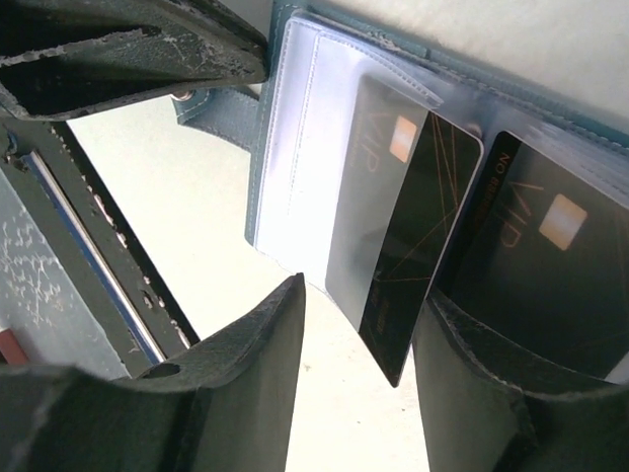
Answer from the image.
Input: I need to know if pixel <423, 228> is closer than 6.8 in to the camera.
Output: yes
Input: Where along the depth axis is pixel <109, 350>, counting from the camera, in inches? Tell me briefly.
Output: Pixel <109, 350> lies at roughly 15.4 in from the camera.
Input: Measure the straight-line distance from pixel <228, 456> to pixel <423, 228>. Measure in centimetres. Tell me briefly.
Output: A straight line from pixel <228, 456> to pixel <423, 228> would be 8.1 cm long.
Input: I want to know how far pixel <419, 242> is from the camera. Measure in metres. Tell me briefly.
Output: Pixel <419, 242> has a depth from the camera of 0.126 m.
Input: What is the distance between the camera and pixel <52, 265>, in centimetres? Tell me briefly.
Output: The depth of pixel <52, 265> is 39.9 cm.
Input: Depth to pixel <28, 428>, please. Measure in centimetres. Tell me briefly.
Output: Looking through the camera, pixel <28, 428> is about 3.3 cm away.
